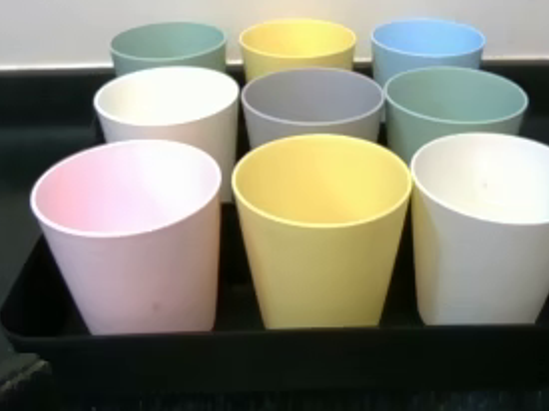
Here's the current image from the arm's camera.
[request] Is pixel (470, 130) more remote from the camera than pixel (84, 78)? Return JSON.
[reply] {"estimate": false}
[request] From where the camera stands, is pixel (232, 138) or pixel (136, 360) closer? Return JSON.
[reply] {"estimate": "pixel (136, 360)"}
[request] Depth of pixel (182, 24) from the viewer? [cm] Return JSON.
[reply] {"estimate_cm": 46.6}
